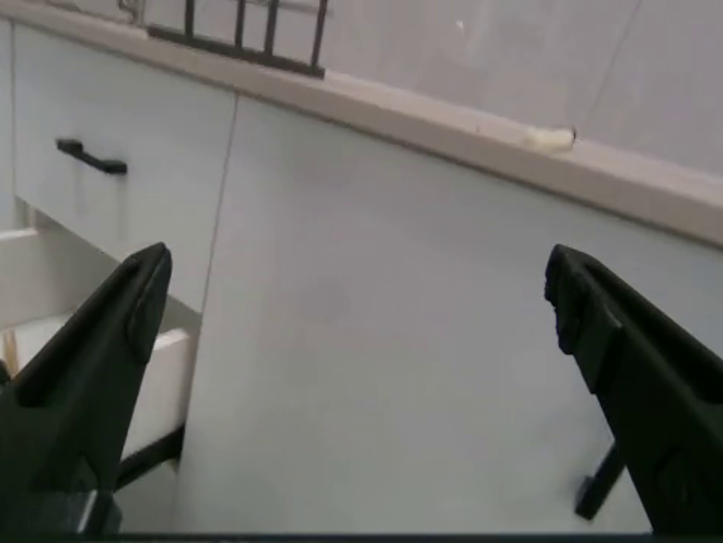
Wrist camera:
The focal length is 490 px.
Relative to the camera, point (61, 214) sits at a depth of 57 cm.
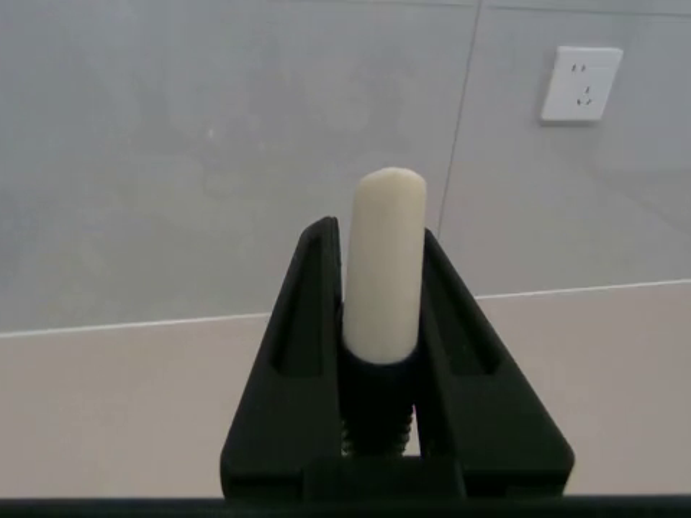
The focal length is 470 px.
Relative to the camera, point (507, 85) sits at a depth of 58 cm.
